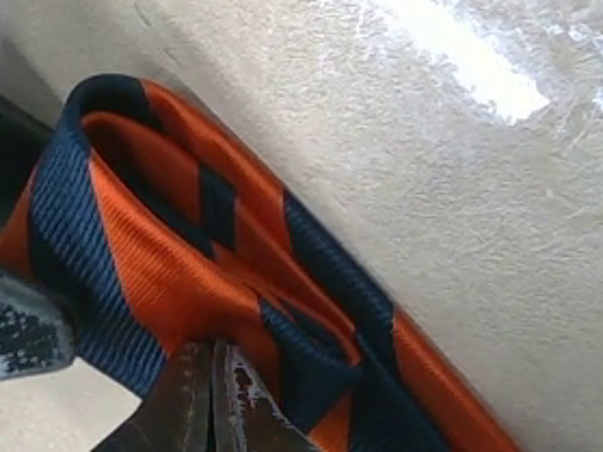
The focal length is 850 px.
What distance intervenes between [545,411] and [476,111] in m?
0.048

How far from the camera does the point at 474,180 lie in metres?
0.131

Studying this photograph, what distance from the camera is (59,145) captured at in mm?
139

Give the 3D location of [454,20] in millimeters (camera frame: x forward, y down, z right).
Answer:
(127, -30, 22)

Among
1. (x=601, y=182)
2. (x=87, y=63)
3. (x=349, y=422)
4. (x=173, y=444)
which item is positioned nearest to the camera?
(x=173, y=444)

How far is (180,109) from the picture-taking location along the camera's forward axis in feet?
0.497

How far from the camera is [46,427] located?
0.687 ft

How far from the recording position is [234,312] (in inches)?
5.32

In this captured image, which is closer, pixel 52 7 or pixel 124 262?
pixel 124 262

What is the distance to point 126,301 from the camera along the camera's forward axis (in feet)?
0.459

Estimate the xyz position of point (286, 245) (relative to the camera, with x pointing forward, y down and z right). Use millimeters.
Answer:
(149, 3, -3)

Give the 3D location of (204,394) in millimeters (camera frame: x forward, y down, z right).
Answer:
(115, 23, -13)

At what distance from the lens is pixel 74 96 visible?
0.142 meters

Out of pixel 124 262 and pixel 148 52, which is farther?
pixel 148 52

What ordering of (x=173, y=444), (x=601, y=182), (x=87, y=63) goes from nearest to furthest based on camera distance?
(x=173, y=444), (x=601, y=182), (x=87, y=63)

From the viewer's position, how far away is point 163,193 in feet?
0.497

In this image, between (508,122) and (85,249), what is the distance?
0.069 metres

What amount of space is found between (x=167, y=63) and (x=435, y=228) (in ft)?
0.193

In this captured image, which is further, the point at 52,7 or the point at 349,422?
the point at 52,7

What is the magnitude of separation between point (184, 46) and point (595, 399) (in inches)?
3.57

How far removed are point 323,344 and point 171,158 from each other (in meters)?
0.042

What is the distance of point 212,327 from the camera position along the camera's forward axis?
0.450 feet
